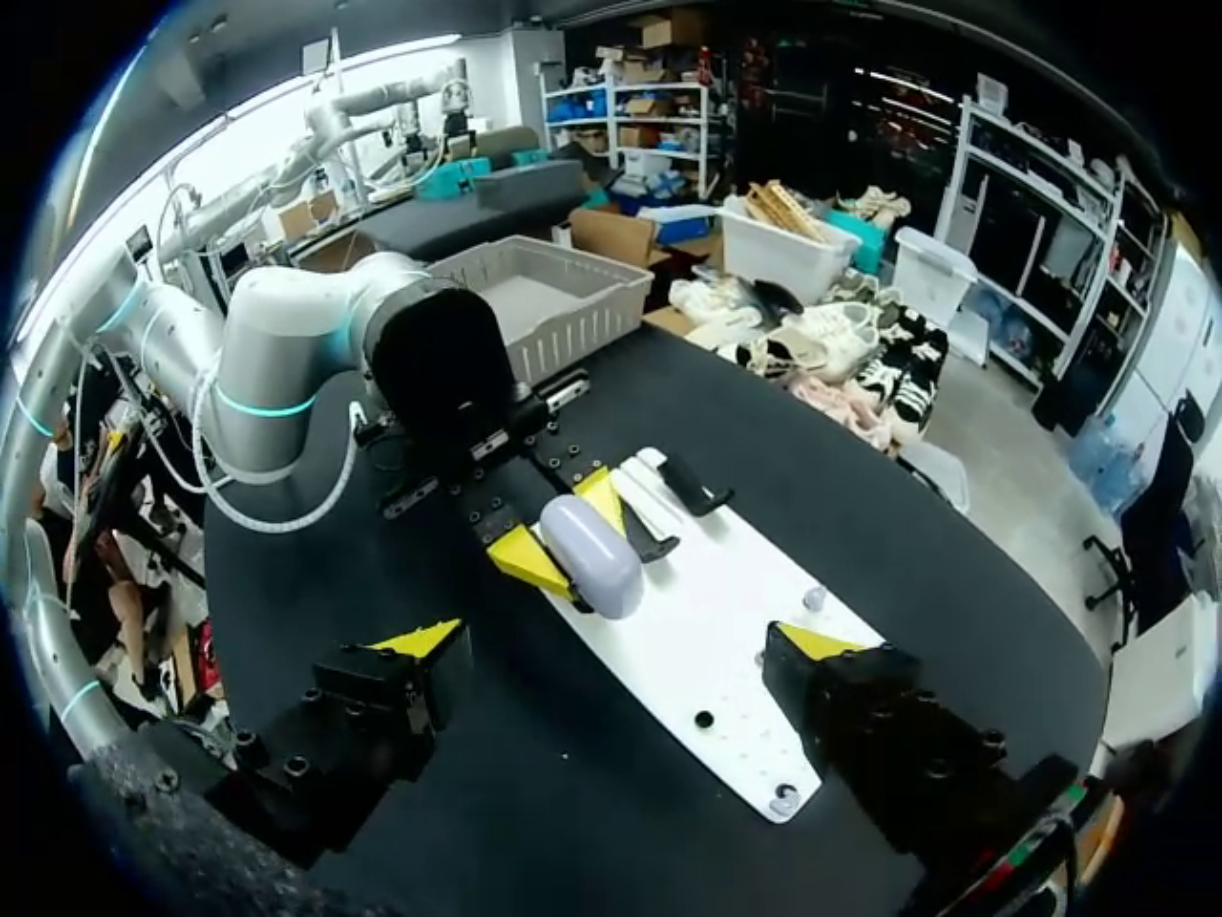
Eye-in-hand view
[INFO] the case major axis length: 5.3 centimeters
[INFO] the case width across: 2.6 centimeters
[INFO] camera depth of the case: 14.4 centimeters
